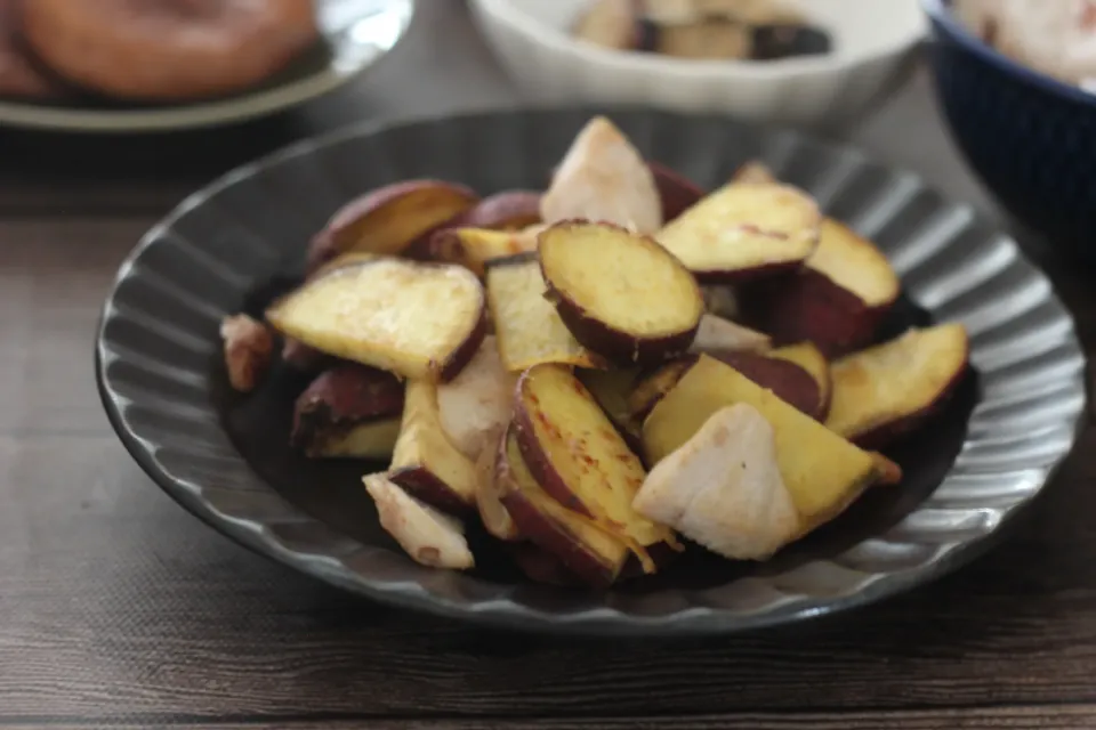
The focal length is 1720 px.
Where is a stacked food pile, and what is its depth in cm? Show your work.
Location: (599, 363)
Edges: (228, 346), (959, 374)
Span in the image = sqrt((959 - 228)^2 + (374 - 346)^2) = 732 px
Physical span: about 16.2 cm
Distance from the camera = focal length * physical span / span in the image = 1720 * 16.2 / 732 = 38.1 cm
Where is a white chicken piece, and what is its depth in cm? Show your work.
Location: (724, 488)
Edges: (674, 452), (794, 538)
Span in the image = sqrt((794 - 674)^2 + (538 - 452)^2) = 148 px
Physical span: about 3.0 cm
Distance from the camera = focal length * physical span / span in the image = 1720 * 3.0 / 148 = 34.9 cm
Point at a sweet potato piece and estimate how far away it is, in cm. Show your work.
Location: (794, 430)
Edges: (668, 394), (867, 487)
Span in the image = sqrt((867 - 668)^2 + (487 - 394)^2) = 220 px
Physical span: about 4.7 cm
Distance from the camera = focal length * physical span / span in the image = 1720 * 4.7 / 220 = 36.7 cm
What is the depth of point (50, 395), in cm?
43.7
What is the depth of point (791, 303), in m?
0.41
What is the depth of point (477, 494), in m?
0.37
